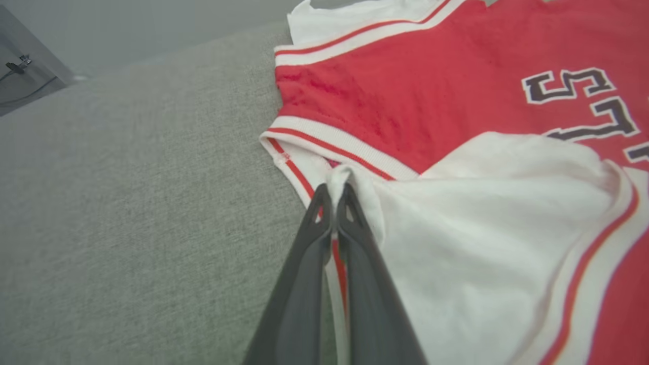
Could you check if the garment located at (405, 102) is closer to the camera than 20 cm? yes
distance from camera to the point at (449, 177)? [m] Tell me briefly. In camera coordinates, the point at (449, 177) has a depth of 0.119 m.
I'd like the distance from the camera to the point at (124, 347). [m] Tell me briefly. The distance from the camera to the point at (124, 347) is 0.098 m.
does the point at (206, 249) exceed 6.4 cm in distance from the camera yes
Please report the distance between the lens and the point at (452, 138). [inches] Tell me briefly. The range from the camera to the point at (452, 138) is 5.2 in.
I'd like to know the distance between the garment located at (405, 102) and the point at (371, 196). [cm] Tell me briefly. The garment located at (405, 102) and the point at (371, 196) are 7.6 cm apart.
